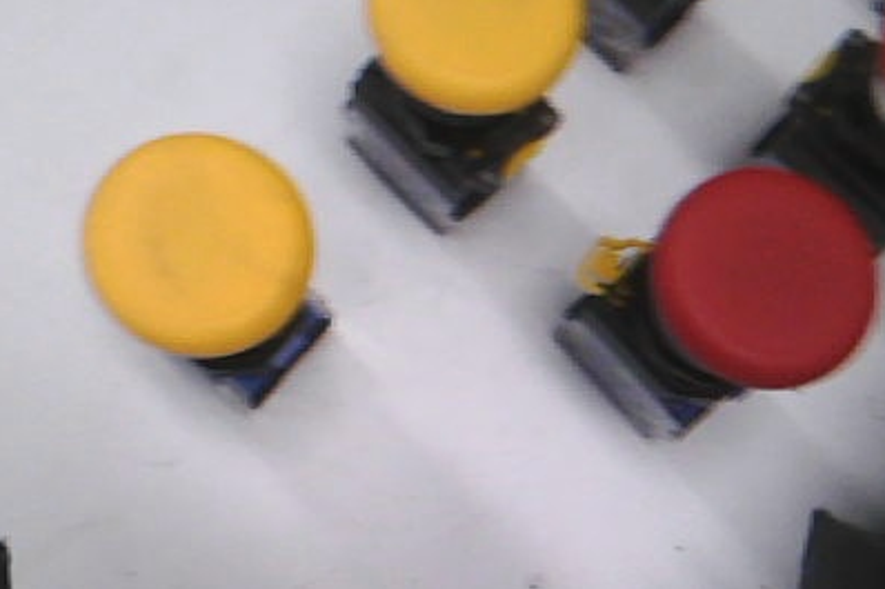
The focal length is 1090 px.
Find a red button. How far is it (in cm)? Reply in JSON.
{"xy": [763, 263], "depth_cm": 18.2}
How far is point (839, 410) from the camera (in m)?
0.26
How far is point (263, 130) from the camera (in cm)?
25.6
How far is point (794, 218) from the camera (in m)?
0.18
